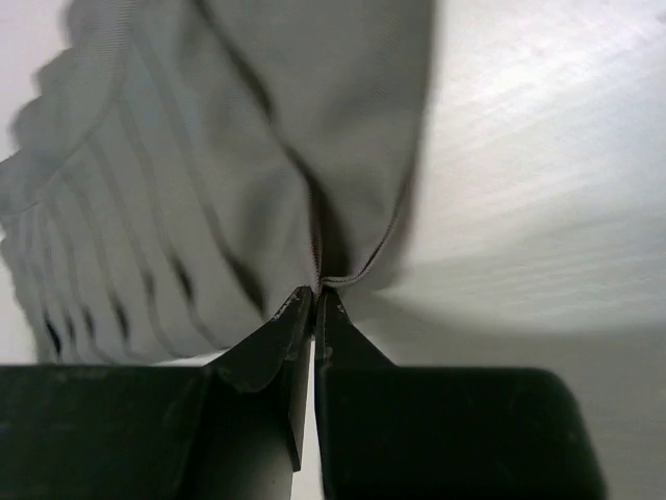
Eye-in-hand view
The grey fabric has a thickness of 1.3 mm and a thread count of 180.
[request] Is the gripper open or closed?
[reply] Closed, or nearly so
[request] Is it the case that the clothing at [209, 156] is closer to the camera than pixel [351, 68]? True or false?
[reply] false
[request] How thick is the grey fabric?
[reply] The grey fabric is 1.3 mm thick.
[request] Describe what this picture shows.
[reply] A black two-fingered gripper pinches the edge of a piece of grey, pleated-looking fabric above a pale surface.
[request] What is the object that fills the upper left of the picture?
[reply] Folded grey fabric
